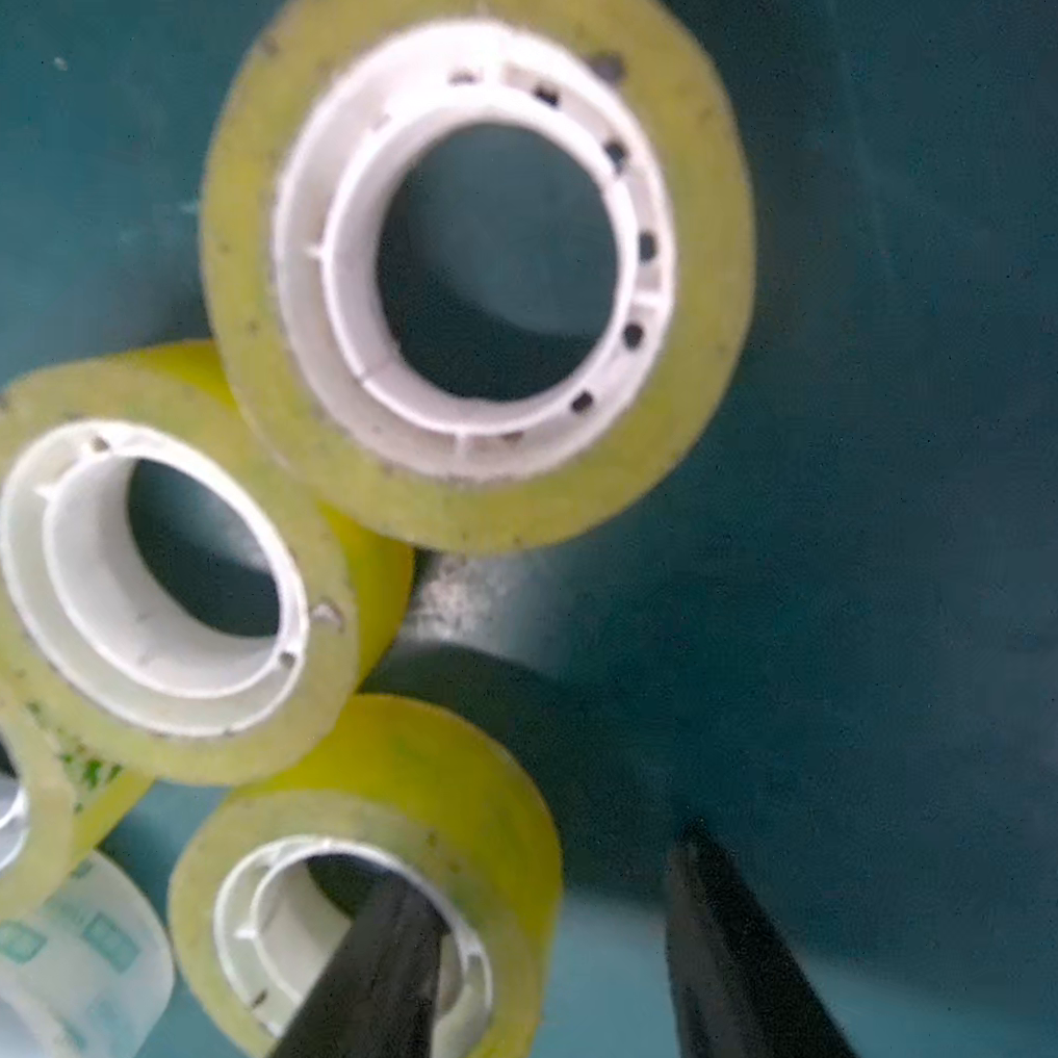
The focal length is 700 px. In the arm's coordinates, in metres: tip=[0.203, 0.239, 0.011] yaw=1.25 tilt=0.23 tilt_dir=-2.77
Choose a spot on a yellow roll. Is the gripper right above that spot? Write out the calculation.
Yellow roll: pixel (439, 772)
Where the gripper would land: (539, 921)
Offset right in the picture ≈ -0.011 m
Offset up in the picture ≈ 0.025 m
Picture right, in the arm's axes = (cos(yaw), sin(yaw)) = (cos(1.25), sin(1.25)) = (0.315, 0.949)
Picture up, in the arm's axes = (-sin(yaw), cos(yaw)) = (-0.949, 0.315)
Move = offset right × picture right + offset up × picture up = -0.011 × (0.315, 0.949) + 0.025 × (-0.949, 0.315) = (-0.027, -0.003) m
Goal = tip + move = (0.203, 0.239) + (-0.027, -0.003) = (0.176, 0.236) m
Distance to move = √((-0.027)² + (-0.003)²) = 0.027 m
Lined up (within 0.02 m)? 0.027 ≥ 0.02, so no
